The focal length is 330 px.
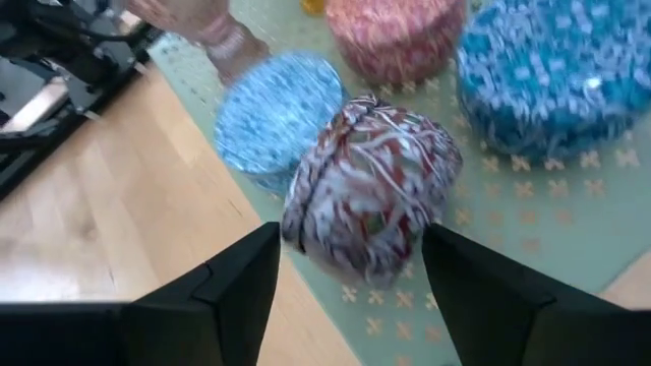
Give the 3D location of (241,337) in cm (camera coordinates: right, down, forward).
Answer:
(-1.8, 3.4, 7.2)

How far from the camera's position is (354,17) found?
0.481ft

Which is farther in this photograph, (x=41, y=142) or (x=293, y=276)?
(x=41, y=142)

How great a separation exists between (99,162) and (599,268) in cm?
55.3

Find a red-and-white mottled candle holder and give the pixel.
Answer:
(371, 183)

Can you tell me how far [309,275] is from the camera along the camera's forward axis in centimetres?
14.8

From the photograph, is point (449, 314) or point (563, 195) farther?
point (563, 195)

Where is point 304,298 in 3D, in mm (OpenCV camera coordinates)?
(-17, 100, 284)

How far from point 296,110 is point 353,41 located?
4.2 centimetres

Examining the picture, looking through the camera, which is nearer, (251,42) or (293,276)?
(251,42)

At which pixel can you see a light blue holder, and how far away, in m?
[280, 112], 0.138 m

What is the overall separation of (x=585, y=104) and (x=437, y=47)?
6.6 cm

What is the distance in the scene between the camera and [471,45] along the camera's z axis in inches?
4.68

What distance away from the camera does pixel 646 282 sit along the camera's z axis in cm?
20.8

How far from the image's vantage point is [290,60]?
0.481 feet

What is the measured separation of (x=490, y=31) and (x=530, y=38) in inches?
0.53

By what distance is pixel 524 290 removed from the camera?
0.063m

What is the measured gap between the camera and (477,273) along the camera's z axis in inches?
2.93

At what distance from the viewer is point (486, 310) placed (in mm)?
72
